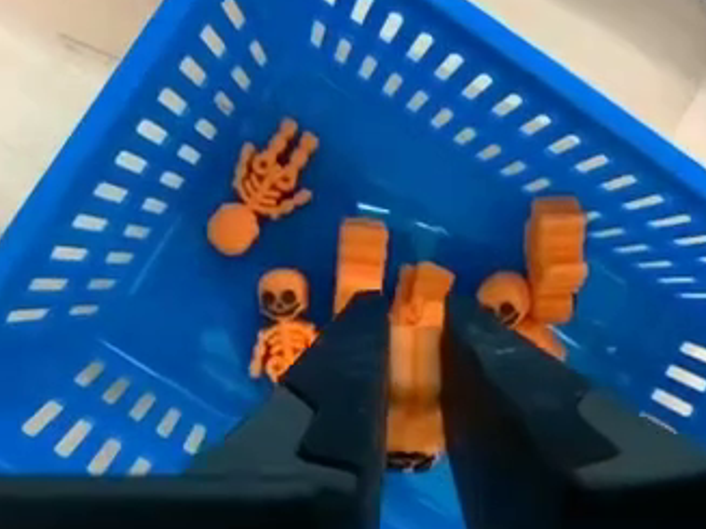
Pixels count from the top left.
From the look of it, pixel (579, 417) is 7.0 cm from the camera.
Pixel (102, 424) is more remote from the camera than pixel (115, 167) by 2.0 cm.
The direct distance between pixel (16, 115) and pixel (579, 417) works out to 15.9 cm.
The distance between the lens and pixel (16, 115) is 17.5 cm.
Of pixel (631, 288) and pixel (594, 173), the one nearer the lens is pixel (594, 173).
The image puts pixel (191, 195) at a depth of 17.3 cm.
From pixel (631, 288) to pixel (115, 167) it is 13.2 cm.
